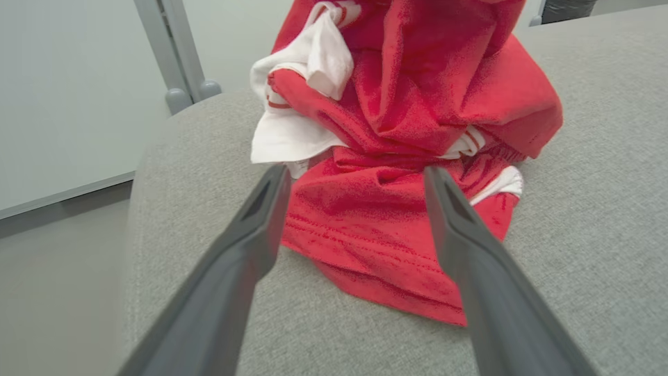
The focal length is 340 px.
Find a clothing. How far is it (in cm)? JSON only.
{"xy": [406, 108], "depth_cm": 17.2}
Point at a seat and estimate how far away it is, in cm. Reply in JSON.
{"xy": [629, 176], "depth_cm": 22.9}
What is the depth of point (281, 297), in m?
0.18
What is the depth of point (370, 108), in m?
0.18
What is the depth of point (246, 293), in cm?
7.6
